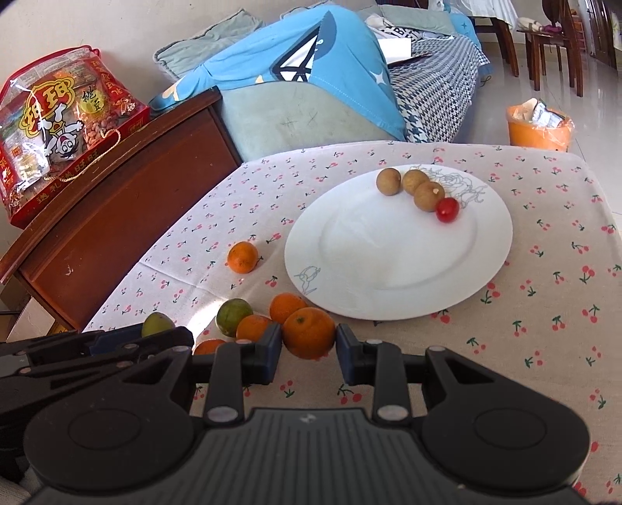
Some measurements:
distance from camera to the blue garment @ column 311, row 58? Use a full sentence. The blue garment @ column 311, row 58 lies at roughly 0.330 metres from the camera.
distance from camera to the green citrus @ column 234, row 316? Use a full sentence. The green citrus @ column 234, row 316 lies at roughly 0.218 metres from the camera.
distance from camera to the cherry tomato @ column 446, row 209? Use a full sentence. The cherry tomato @ column 446, row 209 lies at roughly 0.222 metres from the camera.
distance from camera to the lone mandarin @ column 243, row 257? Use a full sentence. The lone mandarin @ column 243, row 257 lies at roughly 0.277 metres from the camera.
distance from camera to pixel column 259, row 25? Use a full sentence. Pixel column 259, row 25 lies at roughly 0.799 metres from the camera.
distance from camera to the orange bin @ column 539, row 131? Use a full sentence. The orange bin @ column 539, row 131 lies at roughly 0.451 metres from the camera.
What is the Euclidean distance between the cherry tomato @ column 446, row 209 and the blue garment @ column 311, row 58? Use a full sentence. From the cherry tomato @ column 446, row 209 to the blue garment @ column 311, row 58 it is 0.283 metres.
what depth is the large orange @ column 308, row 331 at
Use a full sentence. The camera sees the large orange @ column 308, row 331 at a depth of 0.131 metres.
